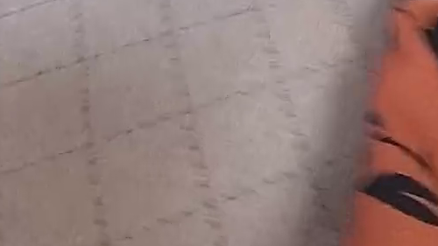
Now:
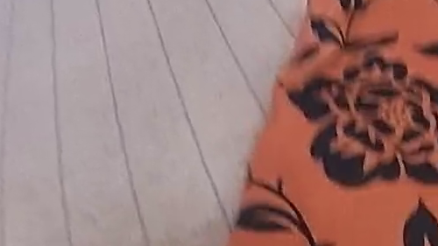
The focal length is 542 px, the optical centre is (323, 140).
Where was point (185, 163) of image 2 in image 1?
[262, 78]
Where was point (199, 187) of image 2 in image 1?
[274, 119]
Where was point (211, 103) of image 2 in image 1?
[293, 6]
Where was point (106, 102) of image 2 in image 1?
out of view
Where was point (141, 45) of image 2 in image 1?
out of view
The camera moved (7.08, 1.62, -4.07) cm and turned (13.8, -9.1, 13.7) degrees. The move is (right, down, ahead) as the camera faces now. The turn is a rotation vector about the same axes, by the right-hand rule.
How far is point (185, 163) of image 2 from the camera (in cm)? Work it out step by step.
Match in image 1: (262, 78)
Lens distortion: small
With the camera's turn undone = (262, 78) rotated by (-13.8, 9.1, -13.7) degrees = (351, 214)
Disparity in x = 351 − 185 = 166 px
Pixels from centre = 351 − 323 = 28 px
Depth = (focal length × move right − pixels from centre × move ahead) ÷ disparity = (542 × 7.08 − 28 × (-4.07)) ÷ 166 = (3837.36 − (-113.96)) ÷ 166 = 3951.32 ÷ 166 = 23.8 cm
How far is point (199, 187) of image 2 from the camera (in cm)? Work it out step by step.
Match in image 1: (274, 119)
Lens distortion: small
With the camera's turn undone = (274, 119) rotated by (-13.8, 9.1, -13.7) degrees = (372, 252)
Disparity in x = 372 − 199 = 173 px
Pixels from centre = 372 − 323 = 49 px
Depth = (focal length × move right − pixels from centre × move ahead) ÷ disparity = (542 × 7.08 − 49 × (-4.07)) ÷ 173 = (3837.36 − (-199.43)) ÷ 173 = 4036.79 ÷ 173 = 23.3 cm
